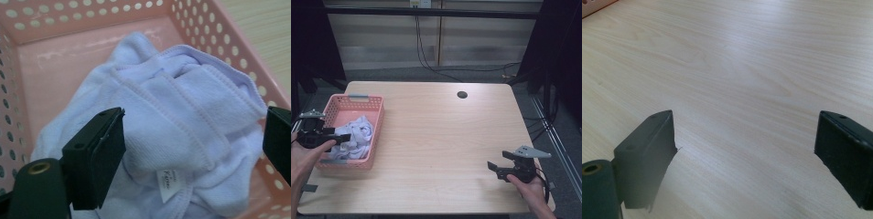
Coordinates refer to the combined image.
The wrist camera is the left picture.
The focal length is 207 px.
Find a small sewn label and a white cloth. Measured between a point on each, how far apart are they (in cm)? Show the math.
Small sewn label: pixel (168, 182), depth ~ 15.1 cm
White cloth: pixel (173, 116), depth ~ 13.6 cm
Offset in the image plane ~ 4.9 cm
Depth offset = 15.1 - 13.6 = 1.5 cm
Distance = sqrt(offset in the image plane**2 + depth offset**2) = sqrt(4.9**2 + 1.5**2) = 5.1 cm
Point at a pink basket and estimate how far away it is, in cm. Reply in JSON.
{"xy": [26, 73], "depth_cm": 22.2}
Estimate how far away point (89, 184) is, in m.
0.065
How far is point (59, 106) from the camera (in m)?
0.212
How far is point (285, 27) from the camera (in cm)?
32.8
